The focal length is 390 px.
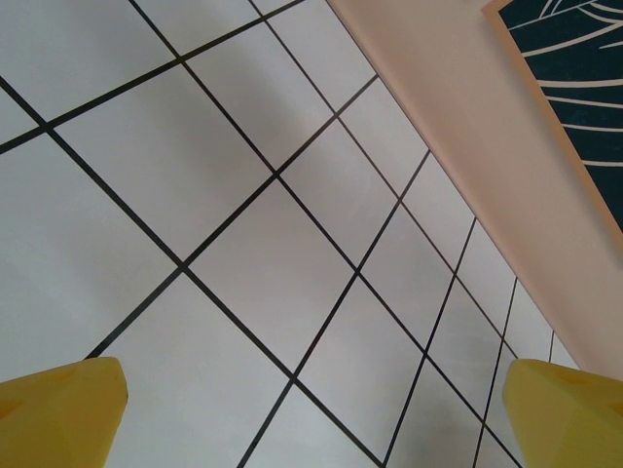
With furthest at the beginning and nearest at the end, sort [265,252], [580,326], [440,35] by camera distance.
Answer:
[580,326] > [440,35] > [265,252]

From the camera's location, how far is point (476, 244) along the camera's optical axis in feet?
1.44

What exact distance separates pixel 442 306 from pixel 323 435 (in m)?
0.18

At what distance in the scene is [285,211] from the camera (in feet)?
0.92

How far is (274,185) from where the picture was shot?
0.28 m

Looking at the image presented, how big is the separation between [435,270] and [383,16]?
0.884 feet

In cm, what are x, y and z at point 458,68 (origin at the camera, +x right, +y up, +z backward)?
(15.5, 17.4, -39.7)

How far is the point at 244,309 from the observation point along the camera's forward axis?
239 millimetres

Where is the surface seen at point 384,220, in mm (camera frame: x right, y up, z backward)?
(67, 14, -346)

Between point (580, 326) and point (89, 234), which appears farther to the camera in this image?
point (580, 326)

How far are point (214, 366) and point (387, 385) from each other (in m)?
0.14

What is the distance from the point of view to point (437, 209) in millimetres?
407

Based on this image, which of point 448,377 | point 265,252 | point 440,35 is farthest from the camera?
point 440,35

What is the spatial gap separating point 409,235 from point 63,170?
27.9 centimetres

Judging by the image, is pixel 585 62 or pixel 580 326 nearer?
pixel 585 62

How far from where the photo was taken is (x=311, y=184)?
0.996ft

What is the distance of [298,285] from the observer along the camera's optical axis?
0.884 feet

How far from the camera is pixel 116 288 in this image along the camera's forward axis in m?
0.20

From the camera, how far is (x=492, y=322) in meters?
0.41

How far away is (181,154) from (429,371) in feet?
0.87

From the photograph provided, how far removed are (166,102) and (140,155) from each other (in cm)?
4.3

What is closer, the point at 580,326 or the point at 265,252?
the point at 265,252

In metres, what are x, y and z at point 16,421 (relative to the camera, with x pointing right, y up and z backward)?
(-0.048, -0.030, -0.062)
